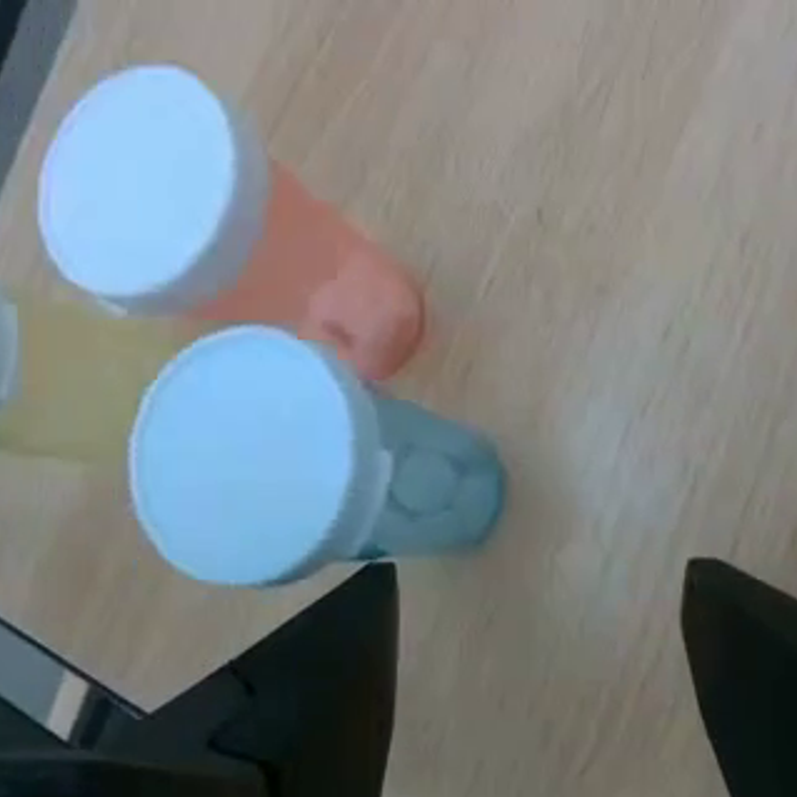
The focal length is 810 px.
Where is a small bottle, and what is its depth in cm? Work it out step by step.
Pixel: (298, 473)
Edge pixels: (292, 338), (331, 562)
Apparent size = √((331 - 292)² + (562 - 338)²) = 227 px
True size ≈ 2.1 cm
Distance from the camera = focal length × true size / apparent size = 810 × 2.1 / 227 = 7.5 cm
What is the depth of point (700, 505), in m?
0.124
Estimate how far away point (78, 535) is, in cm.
15.9
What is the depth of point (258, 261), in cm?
9.5
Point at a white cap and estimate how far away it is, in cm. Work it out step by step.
Pixel: (153, 166)
Edge pixels: (87, 290), (219, 98)
Apparent size = √((219 - 87)² + (290 - 98)²) = 233 px
True size ≈ 2.5 cm
Distance from the camera = focal length × true size / apparent size = 810 × 2.5 / 233 = 8.7 cm
